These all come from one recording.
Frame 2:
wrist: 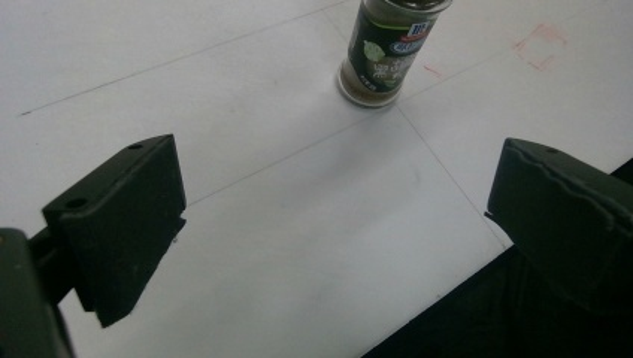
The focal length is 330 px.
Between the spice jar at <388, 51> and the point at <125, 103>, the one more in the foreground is the spice jar at <388, 51>.
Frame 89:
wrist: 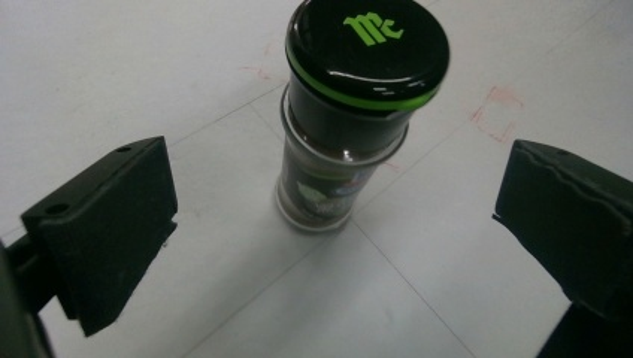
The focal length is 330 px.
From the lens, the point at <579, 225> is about 61 millimeters away.
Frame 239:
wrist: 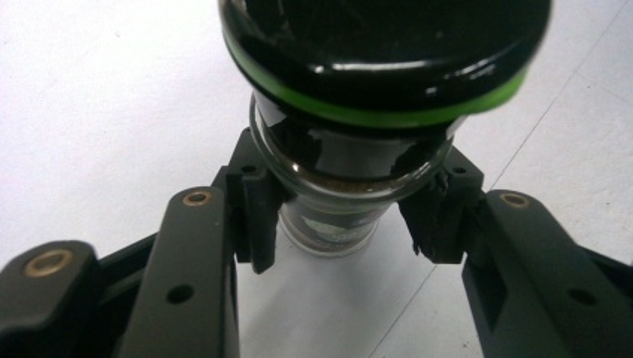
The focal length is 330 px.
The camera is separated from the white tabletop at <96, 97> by 156 millimeters.
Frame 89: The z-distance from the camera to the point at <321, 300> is 152 millimeters.
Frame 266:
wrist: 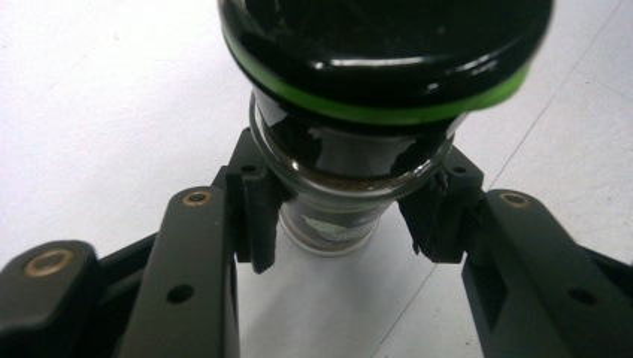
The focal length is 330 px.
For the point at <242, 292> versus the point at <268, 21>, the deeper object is the point at <242, 292>.
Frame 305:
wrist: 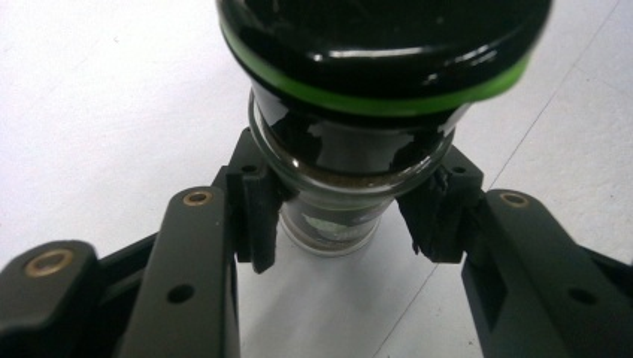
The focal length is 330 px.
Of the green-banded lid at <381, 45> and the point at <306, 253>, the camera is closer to the green-banded lid at <381, 45>.
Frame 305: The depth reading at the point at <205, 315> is 34 millimeters.
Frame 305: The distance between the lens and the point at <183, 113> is 155 millimeters.
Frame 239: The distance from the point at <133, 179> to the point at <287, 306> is 86 millimeters.
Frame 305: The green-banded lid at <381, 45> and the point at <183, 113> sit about 143 millimeters from each other.
